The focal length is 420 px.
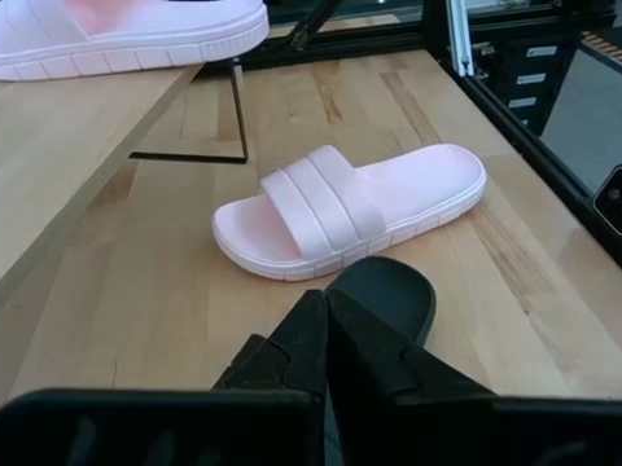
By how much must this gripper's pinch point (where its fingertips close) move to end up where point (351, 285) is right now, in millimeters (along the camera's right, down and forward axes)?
(28, 18, 199)

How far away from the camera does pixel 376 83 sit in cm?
61.6

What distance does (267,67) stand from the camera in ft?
2.201

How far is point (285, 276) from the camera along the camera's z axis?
13.37 inches

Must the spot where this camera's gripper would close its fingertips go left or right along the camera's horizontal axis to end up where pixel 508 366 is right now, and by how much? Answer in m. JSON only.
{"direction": "right", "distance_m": 0.131}

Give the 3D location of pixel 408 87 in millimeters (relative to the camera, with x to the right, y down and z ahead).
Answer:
(135, -204, 601)

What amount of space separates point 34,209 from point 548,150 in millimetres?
481

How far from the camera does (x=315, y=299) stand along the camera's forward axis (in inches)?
3.84

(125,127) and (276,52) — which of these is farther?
(276,52)

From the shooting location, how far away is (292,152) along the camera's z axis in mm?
493

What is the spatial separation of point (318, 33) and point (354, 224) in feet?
1.605

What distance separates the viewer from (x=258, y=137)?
0.518 m

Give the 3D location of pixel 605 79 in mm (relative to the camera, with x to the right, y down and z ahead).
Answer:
(1454, -761, 2204)

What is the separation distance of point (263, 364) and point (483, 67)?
0.779 m

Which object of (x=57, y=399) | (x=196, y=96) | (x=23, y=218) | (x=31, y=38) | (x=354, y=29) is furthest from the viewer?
(x=354, y=29)

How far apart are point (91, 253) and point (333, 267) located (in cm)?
22.9

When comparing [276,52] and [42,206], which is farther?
[276,52]

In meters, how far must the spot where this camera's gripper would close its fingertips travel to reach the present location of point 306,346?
0.037

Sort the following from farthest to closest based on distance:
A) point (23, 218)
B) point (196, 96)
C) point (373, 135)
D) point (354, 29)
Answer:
point (354, 29) → point (196, 96) → point (373, 135) → point (23, 218)

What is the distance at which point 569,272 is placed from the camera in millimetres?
351

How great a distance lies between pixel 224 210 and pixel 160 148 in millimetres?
200

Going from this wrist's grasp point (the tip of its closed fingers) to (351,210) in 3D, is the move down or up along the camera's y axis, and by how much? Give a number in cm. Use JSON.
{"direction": "up", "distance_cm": 3.8}

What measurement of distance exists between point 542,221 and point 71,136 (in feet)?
1.266

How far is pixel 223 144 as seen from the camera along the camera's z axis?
510mm

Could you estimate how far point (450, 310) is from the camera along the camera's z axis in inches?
12.83

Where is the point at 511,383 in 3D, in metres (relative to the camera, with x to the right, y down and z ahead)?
(0.130, 0.099, 0.282)

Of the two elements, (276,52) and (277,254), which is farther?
(276,52)
